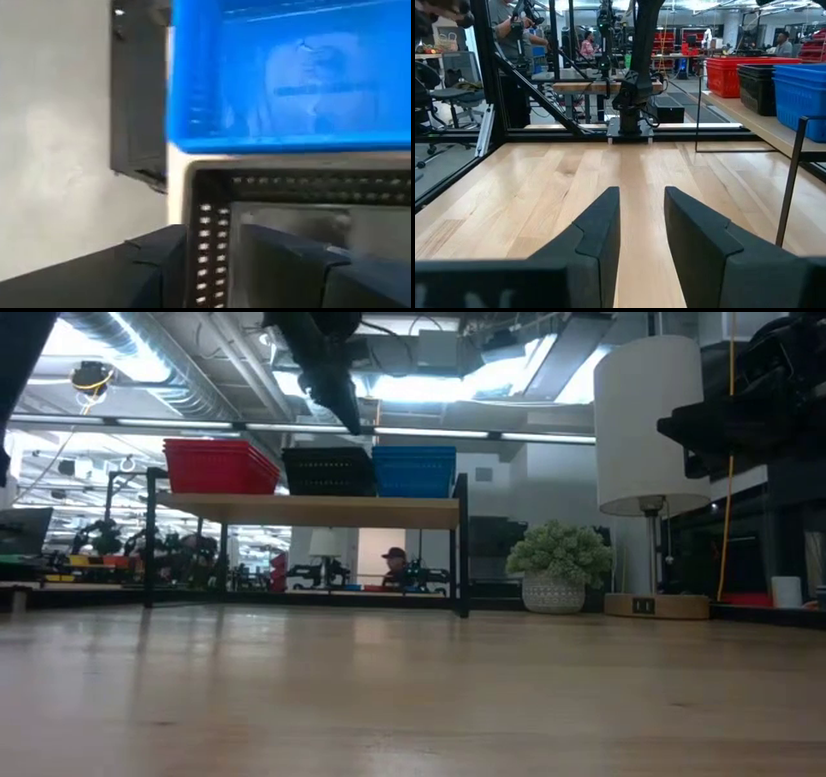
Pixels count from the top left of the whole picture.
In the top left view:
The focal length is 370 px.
Operator: What's the camera depth reading for the blue basket at (x=336, y=65)?
a) 37 mm
b) 76 mm
c) 328 mm
d) 158 mm
Robot: c) 328 mm
Operator: Assess if the surface at (x=51, y=158) is at a larger distance from the camera than the surface at (x=408, y=139).
a) Yes
b) No
Robot: a) Yes
Operator: I need to know which is nearer the camera, the surface at (x=311, y=4) or the surface at (x=44, y=196).
a) the surface at (x=311, y=4)
b) the surface at (x=44, y=196)
Robot: a) the surface at (x=311, y=4)
Operator: Is the surface at (x=349, y=58) more remote from the camera than the surface at (x=1, y=175)?
a) No
b) Yes
Robot: a) No
Operator: What's the z-distance of the surface at (x=58, y=18) from the camera?
a) 1865 mm
b) 1276 mm
Robot: b) 1276 mm
